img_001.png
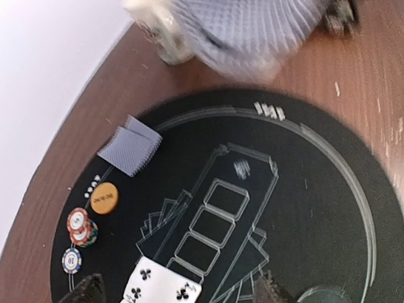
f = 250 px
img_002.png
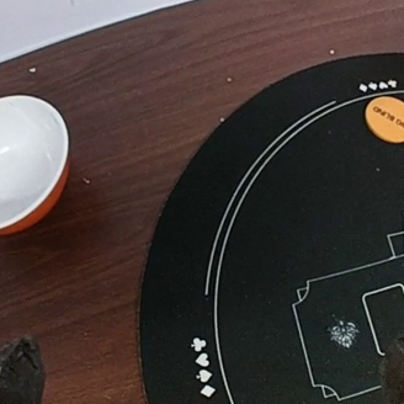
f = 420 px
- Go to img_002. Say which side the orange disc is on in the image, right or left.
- right
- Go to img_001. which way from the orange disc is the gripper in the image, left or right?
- right
